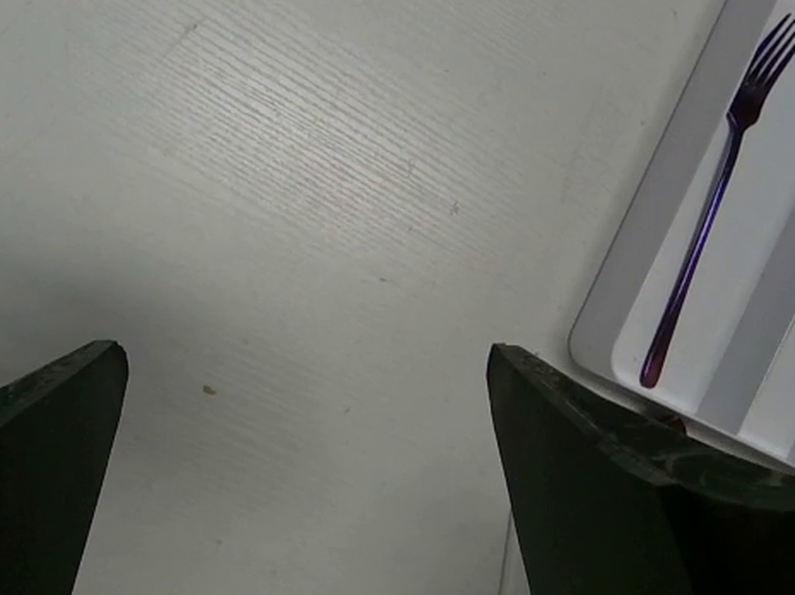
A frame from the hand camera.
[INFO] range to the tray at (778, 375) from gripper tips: 15 inches
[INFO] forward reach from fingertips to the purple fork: 10 inches
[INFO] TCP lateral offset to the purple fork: right by 10 inches
